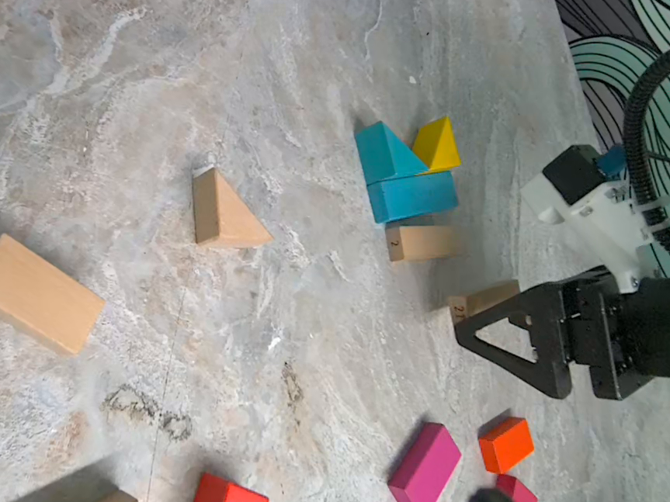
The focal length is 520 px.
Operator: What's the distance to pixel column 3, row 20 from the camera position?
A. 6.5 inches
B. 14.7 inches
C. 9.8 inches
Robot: C
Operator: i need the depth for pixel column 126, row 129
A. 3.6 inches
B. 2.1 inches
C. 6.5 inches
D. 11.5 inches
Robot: D
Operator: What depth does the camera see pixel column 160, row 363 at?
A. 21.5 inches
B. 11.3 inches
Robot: B
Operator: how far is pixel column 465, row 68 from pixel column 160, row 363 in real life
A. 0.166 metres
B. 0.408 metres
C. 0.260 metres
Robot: B
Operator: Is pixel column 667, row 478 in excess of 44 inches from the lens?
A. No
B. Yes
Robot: A
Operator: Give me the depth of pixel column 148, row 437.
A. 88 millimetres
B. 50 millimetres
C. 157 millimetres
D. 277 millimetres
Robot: D
